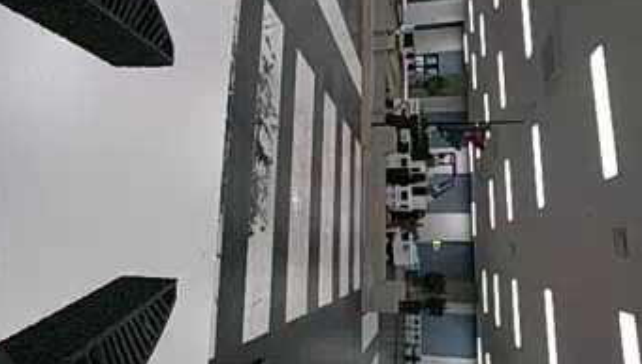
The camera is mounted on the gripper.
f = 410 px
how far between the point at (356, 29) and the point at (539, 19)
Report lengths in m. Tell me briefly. ~2.71 m
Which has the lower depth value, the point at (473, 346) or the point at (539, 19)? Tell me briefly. The point at (539, 19) is closer.
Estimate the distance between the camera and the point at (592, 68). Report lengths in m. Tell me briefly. The depth is 4.00 m.
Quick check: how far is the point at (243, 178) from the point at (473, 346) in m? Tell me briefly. That's roughly 13.97 m.
